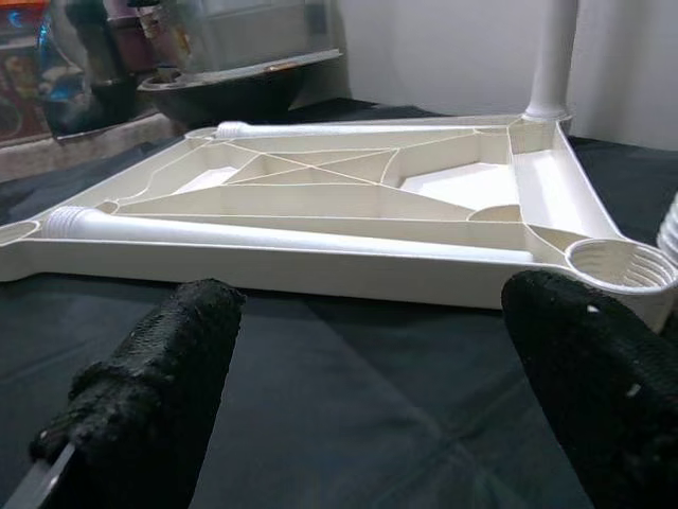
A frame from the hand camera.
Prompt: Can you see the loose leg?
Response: yep

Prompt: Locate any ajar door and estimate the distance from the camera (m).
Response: not in frame

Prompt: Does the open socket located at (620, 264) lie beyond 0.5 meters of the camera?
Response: nope

